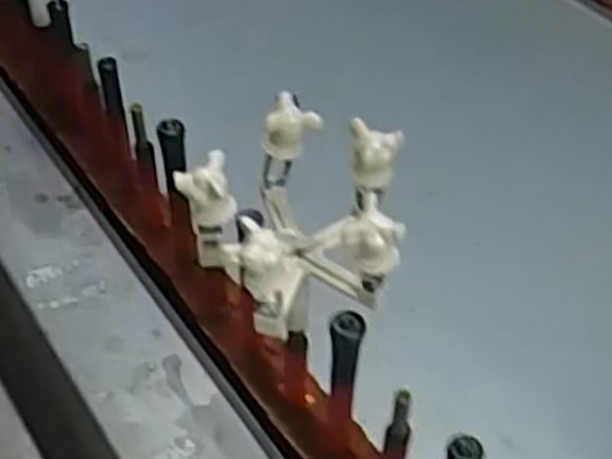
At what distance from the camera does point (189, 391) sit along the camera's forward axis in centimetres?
64.7

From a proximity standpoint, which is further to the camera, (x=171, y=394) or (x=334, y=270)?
(x=171, y=394)

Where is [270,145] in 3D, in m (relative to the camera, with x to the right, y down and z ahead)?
(-0.020, -0.048, 0.485)

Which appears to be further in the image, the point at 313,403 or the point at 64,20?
the point at 64,20

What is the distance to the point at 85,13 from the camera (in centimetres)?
111.6

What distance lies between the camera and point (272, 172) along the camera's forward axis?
515mm

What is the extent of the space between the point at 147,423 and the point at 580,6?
2.364ft

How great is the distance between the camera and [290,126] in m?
0.477

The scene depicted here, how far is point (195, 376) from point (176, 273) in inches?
3.44

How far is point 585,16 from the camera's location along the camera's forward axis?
3.317ft

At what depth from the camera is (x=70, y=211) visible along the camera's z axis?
2.560ft

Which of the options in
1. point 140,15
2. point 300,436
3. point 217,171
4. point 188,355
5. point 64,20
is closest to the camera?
point 217,171

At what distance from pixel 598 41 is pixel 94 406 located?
70.7cm

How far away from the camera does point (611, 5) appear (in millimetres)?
992

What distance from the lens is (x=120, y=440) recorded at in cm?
61.7

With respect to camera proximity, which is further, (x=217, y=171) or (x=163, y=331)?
(x=163, y=331)

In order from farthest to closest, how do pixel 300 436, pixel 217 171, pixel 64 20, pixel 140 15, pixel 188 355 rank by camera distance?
pixel 140 15 → pixel 64 20 → pixel 188 355 → pixel 300 436 → pixel 217 171

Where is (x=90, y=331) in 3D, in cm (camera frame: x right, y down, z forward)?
(-17.3, 8.2, 68.3)

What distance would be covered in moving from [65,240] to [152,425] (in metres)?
0.208

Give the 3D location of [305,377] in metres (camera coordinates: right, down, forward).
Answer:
(-0.001, 0.106, 0.610)

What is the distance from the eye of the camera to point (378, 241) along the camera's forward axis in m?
0.424

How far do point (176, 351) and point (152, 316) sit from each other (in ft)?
0.129

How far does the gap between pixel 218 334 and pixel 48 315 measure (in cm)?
14.1
